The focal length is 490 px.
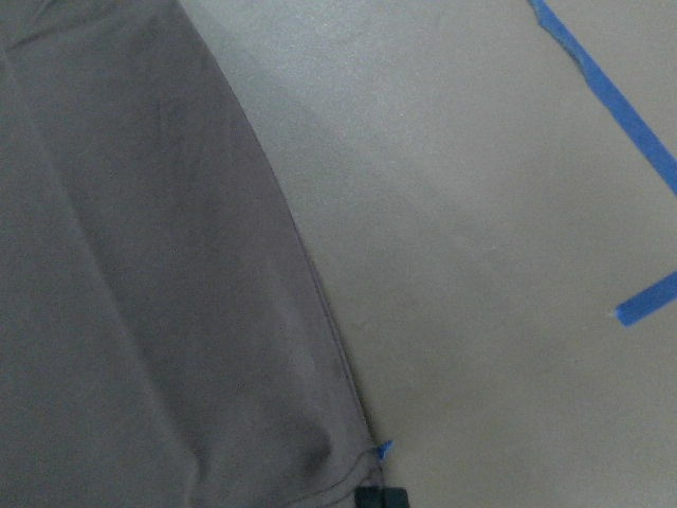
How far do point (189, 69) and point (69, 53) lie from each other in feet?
0.264

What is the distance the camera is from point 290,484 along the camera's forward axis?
216mm

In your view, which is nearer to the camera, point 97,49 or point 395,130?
point 395,130

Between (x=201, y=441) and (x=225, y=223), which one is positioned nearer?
(x=201, y=441)

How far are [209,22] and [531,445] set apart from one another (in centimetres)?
28.0

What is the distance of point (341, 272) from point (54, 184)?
17.3 cm

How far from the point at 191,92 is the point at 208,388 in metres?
0.163

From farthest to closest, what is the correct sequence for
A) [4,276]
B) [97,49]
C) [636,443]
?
[97,49] > [4,276] > [636,443]

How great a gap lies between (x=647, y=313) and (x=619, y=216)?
46 millimetres

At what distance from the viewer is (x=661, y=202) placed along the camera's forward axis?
0.225 m

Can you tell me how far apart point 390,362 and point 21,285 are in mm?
204

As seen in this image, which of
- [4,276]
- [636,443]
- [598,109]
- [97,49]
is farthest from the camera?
[97,49]

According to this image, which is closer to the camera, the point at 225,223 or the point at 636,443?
the point at 636,443

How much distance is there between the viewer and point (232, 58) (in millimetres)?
278

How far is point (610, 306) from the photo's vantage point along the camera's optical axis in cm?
22.0

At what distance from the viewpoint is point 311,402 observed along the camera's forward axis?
226 millimetres

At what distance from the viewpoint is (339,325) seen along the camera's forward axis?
0.239 metres

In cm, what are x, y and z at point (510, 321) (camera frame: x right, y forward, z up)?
(7.9, 22.6, -3.2)

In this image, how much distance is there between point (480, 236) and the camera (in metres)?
0.236

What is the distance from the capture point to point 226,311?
0.244 m

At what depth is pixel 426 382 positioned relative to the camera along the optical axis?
0.745 feet

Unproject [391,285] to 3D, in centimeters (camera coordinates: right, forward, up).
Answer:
(2.5, 23.8, -1.6)

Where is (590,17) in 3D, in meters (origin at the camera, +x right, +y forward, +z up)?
(0.128, 0.248, 0.120)
